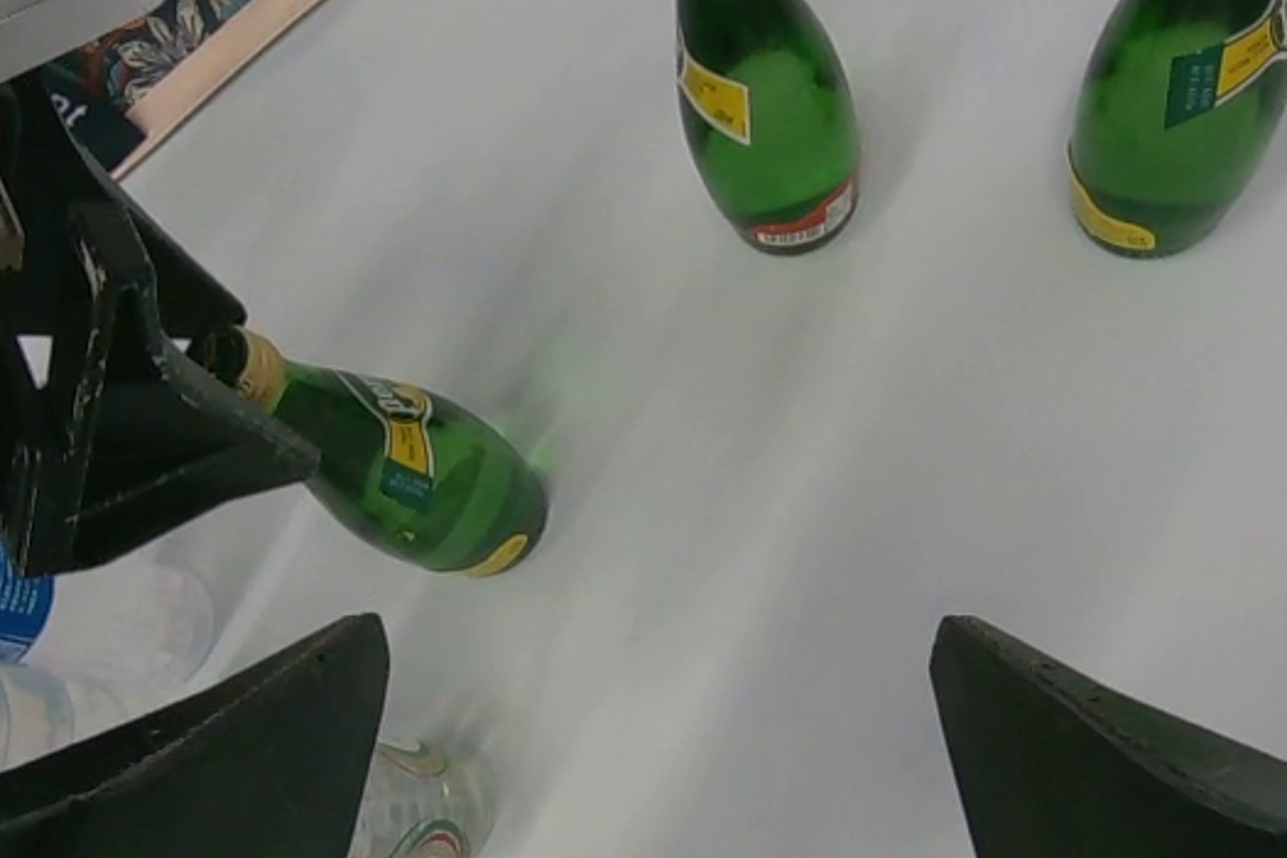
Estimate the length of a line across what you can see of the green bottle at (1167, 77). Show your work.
True span ≈ 6.4 cm
Endpoints: (1095, 53), (1281, 115)
Span in pixels = √((1281 − 1095)² + (115 − 53)²) = 196 px
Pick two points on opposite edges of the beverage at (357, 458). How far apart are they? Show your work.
True span ≈ 5.1 cm
Endpoints: (331, 510), (395, 383)
Span in pixels = √((395 − 331)² + (510 − 383)²) = 142 px
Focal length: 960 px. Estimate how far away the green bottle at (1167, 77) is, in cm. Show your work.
Depth = focal length × true span ÷ span in pixels = 960 × 6.4 ÷ 196 = 31.3 cm
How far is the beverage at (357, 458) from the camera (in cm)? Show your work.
Depth = focal length × true span ÷ span in pixels = 960 × 5.1 ÷ 142 = 34.5 cm
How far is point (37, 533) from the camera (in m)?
0.222
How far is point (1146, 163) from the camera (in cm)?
33.4
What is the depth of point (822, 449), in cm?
41.5
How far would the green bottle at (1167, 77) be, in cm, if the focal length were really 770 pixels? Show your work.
Depth = focal length × true span ÷ span in pixels = 770 × 6.4 ÷ 196 = 25.1 cm
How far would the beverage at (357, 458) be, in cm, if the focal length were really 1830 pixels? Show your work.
Depth = focal length × true span ÷ span in pixels = 1830 × 5.1 ÷ 142 = 65.7 cm
